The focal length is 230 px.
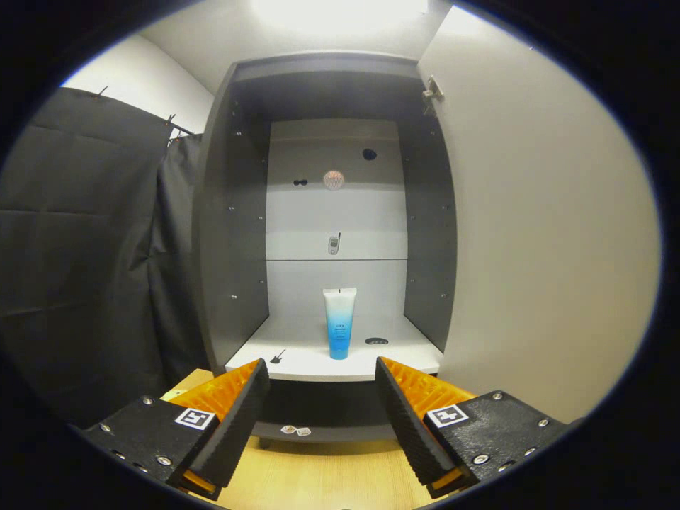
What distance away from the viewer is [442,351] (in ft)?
1.04

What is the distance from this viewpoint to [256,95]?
1.199ft

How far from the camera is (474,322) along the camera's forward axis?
0.23 meters

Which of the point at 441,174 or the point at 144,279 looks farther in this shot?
the point at 144,279

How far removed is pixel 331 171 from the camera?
0.54 m

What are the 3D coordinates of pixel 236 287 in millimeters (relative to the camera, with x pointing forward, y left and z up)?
(352, 169, -60)

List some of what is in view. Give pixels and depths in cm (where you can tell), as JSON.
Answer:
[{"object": "black cloth wall", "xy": [86, 248]}, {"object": "white-and-blue tube", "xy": [339, 322], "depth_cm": 32.1}, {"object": "grey cabinet", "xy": [231, 234], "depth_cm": 33.3}]

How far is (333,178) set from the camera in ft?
1.76

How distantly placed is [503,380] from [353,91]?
2.014ft

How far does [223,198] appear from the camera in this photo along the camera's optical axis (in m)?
0.30

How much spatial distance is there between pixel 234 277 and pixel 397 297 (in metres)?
0.37

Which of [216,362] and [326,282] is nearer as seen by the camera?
[216,362]

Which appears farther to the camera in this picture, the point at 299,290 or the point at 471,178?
the point at 299,290

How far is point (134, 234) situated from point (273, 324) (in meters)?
0.74

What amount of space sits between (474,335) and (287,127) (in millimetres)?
654

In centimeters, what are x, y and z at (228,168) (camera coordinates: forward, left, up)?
(30.9, 17.1, 15.6)

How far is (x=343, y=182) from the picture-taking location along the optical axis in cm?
53.6

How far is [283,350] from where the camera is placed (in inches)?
13.87
